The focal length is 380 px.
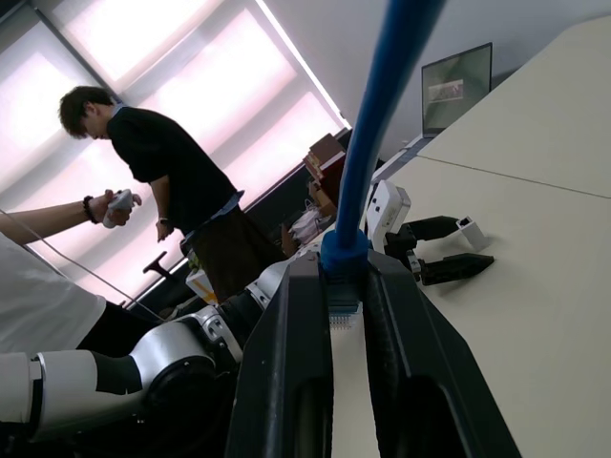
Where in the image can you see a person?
(182, 200)

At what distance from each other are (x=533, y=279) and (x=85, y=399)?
1.237 ft

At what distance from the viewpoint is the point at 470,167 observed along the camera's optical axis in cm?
54.8

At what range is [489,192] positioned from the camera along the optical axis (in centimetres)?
46.3

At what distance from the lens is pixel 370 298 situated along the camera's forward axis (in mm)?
81

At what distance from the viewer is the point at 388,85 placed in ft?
0.188

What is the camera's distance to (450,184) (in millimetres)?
547

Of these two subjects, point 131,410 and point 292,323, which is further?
point 131,410

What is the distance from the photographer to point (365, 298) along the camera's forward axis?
0.288ft

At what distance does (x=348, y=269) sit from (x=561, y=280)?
0.296 m

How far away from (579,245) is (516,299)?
0.070m

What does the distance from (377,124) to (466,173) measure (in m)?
0.534

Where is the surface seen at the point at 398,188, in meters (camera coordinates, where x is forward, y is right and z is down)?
(0.362, 0.094, -0.039)

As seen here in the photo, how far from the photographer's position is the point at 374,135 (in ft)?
0.206

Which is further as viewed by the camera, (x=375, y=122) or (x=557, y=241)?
(x=557, y=241)

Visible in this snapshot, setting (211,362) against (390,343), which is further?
(211,362)

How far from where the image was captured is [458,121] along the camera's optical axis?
0.710 m

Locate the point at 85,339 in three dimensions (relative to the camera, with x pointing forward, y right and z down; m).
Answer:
(0.899, -0.519, 0.268)
